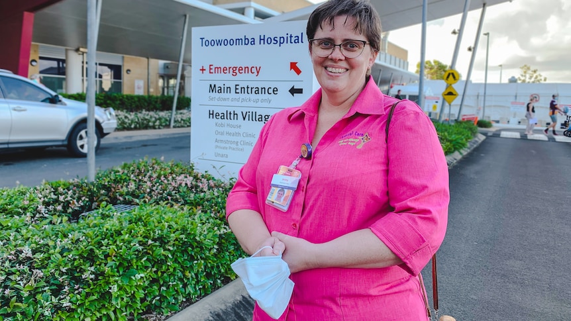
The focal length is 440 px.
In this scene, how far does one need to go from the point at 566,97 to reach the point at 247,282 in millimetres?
29371

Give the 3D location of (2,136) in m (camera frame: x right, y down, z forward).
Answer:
(-5.79, -0.50, 9.02)

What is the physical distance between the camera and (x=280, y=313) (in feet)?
4.56

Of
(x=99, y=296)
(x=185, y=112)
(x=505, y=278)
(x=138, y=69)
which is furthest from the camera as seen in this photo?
(x=138, y=69)

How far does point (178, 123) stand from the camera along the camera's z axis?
65.7 feet

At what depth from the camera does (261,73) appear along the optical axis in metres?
5.14

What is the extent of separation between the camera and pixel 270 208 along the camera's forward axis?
1651 mm

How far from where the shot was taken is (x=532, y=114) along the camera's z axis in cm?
2020

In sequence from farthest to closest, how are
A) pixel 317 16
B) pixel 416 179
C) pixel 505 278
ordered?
pixel 505 278 > pixel 317 16 > pixel 416 179

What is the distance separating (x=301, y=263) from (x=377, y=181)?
0.36 m

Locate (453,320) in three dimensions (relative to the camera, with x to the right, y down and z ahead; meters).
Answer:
(0.65, 0.62, 1.71)

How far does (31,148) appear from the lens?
992 centimetres

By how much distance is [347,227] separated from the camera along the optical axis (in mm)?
1446

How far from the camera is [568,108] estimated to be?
2.81 m

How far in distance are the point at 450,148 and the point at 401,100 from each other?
455 inches

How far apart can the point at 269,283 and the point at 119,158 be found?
1021 cm

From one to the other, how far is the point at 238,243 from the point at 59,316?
140 centimetres

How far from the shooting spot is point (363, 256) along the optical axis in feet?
4.45

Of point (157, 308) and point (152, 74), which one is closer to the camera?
point (157, 308)

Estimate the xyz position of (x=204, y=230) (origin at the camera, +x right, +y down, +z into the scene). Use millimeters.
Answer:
(-600, 519, 3254)

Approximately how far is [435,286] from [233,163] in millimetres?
3856

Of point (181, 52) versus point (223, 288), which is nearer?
point (223, 288)

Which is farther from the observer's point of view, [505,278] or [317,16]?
[505,278]
